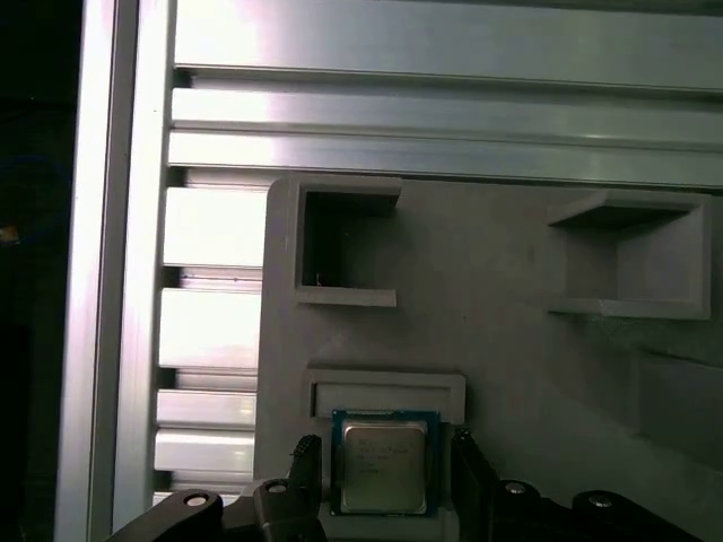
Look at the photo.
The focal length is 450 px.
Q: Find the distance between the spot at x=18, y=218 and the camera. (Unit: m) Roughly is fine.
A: The camera is 1.02 m from the spot at x=18, y=218.
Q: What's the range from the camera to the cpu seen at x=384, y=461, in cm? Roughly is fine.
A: The cpu seen at x=384, y=461 sits about 15 cm away.
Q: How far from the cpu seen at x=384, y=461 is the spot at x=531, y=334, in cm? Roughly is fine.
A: 7 cm
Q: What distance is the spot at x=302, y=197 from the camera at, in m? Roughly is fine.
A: Somewhere near 0.13 m.
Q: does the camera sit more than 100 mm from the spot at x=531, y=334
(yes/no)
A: yes
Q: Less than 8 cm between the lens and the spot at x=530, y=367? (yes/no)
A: no
